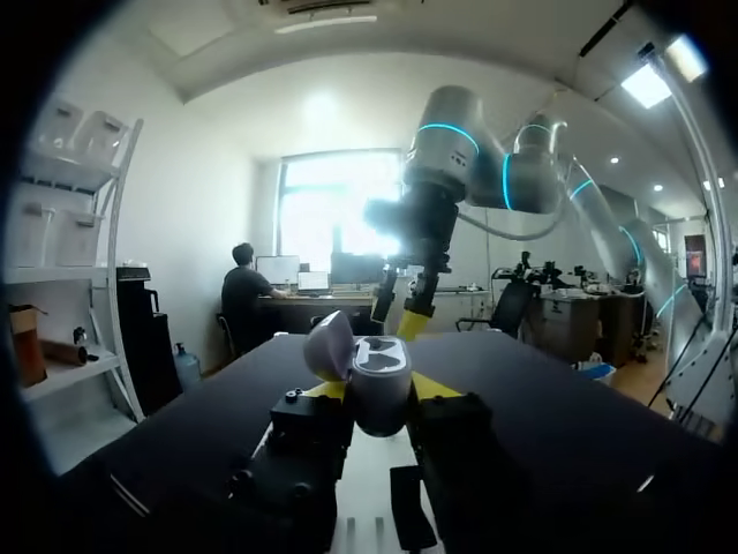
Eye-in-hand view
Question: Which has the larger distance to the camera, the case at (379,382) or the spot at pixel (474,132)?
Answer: the spot at pixel (474,132)

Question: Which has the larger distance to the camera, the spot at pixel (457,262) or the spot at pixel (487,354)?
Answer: the spot at pixel (457,262)

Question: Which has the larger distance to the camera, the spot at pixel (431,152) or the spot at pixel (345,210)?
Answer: the spot at pixel (345,210)

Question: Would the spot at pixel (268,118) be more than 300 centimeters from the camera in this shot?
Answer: no

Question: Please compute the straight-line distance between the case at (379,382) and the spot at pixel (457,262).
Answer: 289.9 centimeters

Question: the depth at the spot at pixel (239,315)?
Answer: 175.5 centimeters

